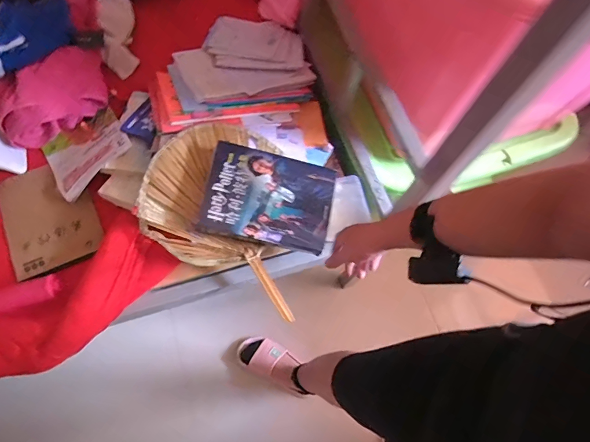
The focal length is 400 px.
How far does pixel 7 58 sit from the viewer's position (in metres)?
0.767

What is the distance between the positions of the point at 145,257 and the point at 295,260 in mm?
299

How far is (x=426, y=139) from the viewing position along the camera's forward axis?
0.915 meters

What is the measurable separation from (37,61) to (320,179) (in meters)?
0.643

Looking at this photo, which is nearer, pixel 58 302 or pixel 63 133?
pixel 58 302

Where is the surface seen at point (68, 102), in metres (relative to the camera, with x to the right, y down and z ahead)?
(-0.494, -0.258, 0.824)

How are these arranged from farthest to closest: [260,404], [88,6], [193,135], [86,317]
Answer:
1. [260,404]
2. [88,6]
3. [193,135]
4. [86,317]

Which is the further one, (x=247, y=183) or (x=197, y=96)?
(x=197, y=96)

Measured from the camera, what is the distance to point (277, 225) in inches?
29.55

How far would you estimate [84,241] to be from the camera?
2.510ft

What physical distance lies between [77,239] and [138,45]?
0.500m

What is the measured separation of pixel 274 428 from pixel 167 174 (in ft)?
2.575

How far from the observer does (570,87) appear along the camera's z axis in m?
0.849

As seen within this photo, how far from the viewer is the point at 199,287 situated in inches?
31.89

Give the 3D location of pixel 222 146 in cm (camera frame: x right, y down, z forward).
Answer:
(-14.3, -14.7, 76.4)

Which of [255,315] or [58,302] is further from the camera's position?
[255,315]

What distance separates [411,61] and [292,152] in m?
0.288

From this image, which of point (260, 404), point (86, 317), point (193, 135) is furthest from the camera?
point (260, 404)

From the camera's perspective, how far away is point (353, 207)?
865 millimetres

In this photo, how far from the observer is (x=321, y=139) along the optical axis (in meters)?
0.882

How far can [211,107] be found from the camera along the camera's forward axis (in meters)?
0.832

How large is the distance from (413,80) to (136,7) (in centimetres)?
67.4

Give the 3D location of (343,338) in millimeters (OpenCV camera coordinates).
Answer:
(138, 341, 1158)
